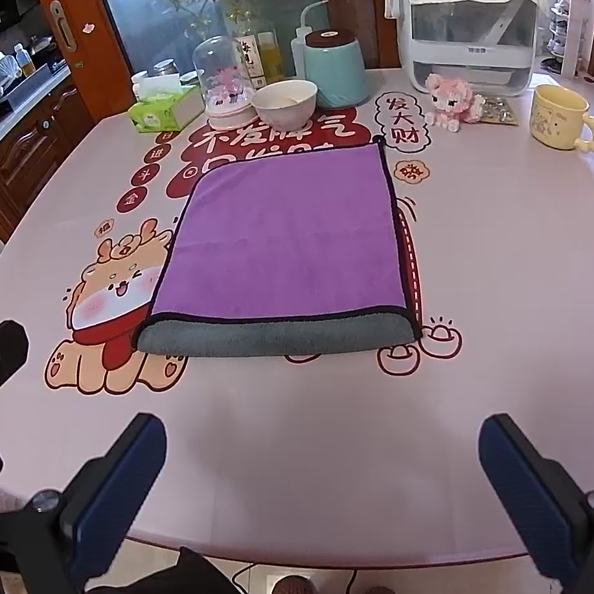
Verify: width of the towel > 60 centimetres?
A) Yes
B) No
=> B
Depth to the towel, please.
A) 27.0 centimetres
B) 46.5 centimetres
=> B
